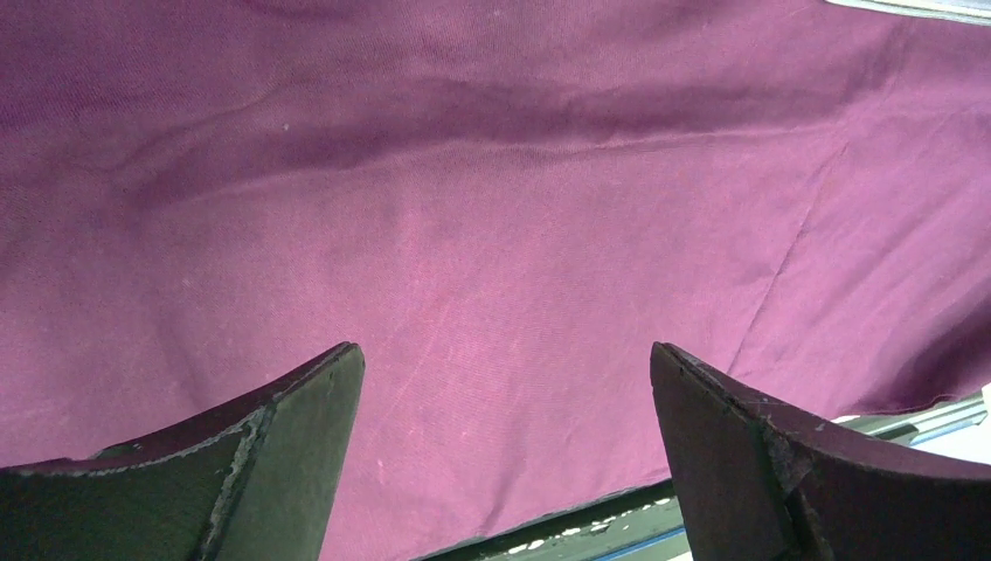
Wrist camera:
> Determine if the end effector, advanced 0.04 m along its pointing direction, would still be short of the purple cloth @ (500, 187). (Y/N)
Y.
